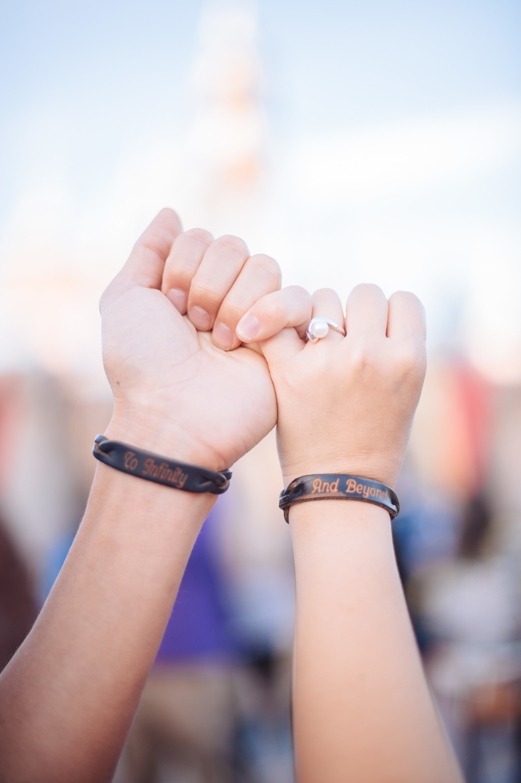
Q1. Please give distance of the leather bracelet @ (160, 468) from the brown leather bracelet @ (338, 492).
1) 1.9 cm 2) 4.0 cm 3) 18.1 cm 4) 8.5 cm
A1. 4

Q2. Quick question, how long is the leather bracelet @ (160, 468)?
1) 3.5 cm 2) 6.6 cm
A2. 2

Q3. gripper aperture needed for the leather bracelet @ (160, 468)? Use centimetres.
A3. 1.2 cm

Q4. What's the camera depth reading for the brown leather bracelet @ (338, 492)?
1) 12.4 cm 2) 53.1 cm 3) 109.8 cm 4) 25.6 cm
A4. 4

Q5. What does the brown leather bracelet @ (338, 492) measure across? Use centimetres.
A5. 1.3 cm

Q6. How much does the brown leather bracelet @ (338, 492) measure along its longest side?
1) 1.3 cm 2) 2.7 cm 3) 5.4 cm 4) 11.0 cm
A6. 3

